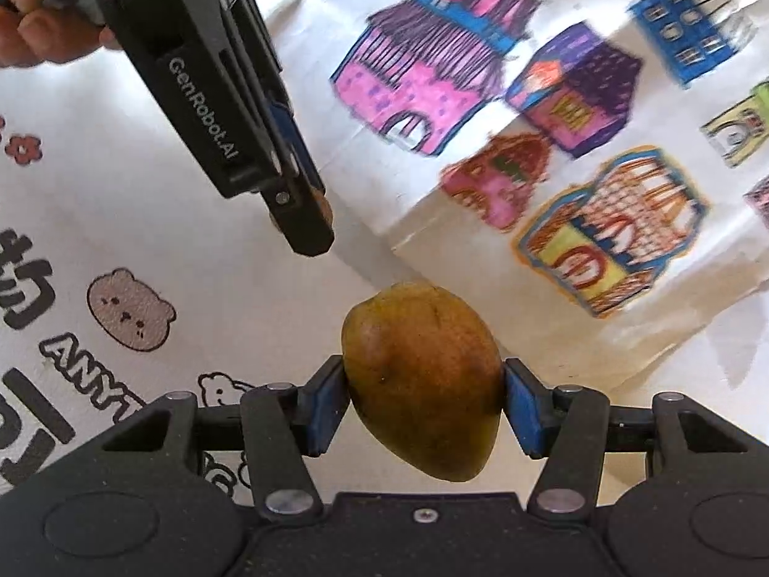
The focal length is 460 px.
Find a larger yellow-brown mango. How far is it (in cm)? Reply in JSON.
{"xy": [424, 382], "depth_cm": 12.2}
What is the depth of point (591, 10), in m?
0.194
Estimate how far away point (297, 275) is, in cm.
24.3
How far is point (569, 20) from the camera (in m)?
0.199
